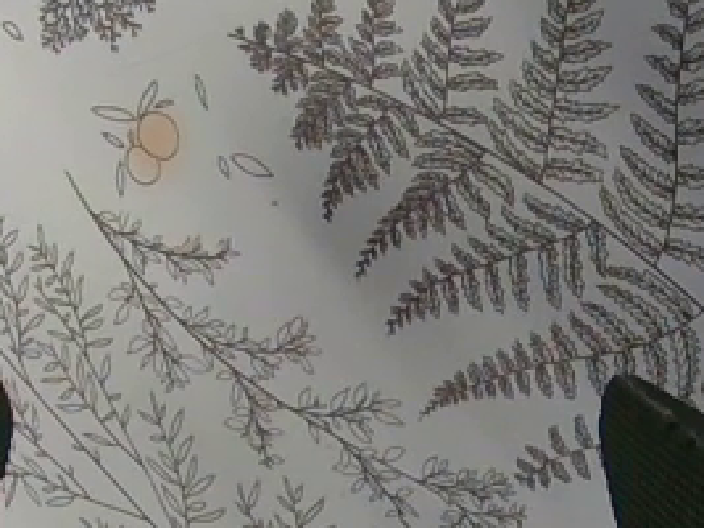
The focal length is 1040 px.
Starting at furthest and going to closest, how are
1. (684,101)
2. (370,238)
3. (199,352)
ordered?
(199,352)
(370,238)
(684,101)

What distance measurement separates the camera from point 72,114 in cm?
21.9

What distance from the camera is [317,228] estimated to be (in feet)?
0.67

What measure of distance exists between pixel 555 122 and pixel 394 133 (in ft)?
0.10

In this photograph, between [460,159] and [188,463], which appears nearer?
[460,159]

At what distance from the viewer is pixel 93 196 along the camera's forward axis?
0.22 meters

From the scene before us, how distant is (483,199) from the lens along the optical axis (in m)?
0.19

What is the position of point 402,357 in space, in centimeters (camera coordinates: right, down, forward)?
(1.0, 1.9, 20.6)

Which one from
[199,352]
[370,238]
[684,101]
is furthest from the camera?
[199,352]

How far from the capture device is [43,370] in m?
0.24

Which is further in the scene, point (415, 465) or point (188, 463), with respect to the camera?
point (188, 463)

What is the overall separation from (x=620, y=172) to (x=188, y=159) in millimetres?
86

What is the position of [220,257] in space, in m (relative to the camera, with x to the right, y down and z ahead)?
(-0.028, -0.001, 0.215)

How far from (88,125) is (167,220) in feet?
0.09

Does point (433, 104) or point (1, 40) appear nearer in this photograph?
point (433, 104)

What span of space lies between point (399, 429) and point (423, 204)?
1.83 inches

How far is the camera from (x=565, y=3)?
17.8 centimetres

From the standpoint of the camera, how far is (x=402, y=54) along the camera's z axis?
19.1 centimetres

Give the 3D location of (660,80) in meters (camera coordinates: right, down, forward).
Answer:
(0.052, -0.031, 0.176)

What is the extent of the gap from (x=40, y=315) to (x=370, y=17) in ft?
0.34

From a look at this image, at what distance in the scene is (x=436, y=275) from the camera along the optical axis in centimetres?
19.9

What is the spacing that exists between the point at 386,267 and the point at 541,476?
50 mm

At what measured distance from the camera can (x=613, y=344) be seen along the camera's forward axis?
19.0cm
